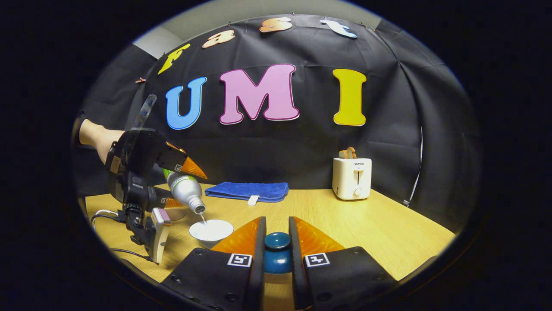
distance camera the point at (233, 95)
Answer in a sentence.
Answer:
The range from the camera to the point at (233, 95) is 61 centimetres.
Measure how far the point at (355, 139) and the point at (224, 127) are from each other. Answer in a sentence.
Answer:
The segment joining the point at (355, 139) and the point at (224, 127) has a length of 65 centimetres.
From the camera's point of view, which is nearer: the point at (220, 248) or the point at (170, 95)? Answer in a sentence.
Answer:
In the depth comparison of the point at (220, 248) and the point at (170, 95), the closer one is the point at (220, 248).
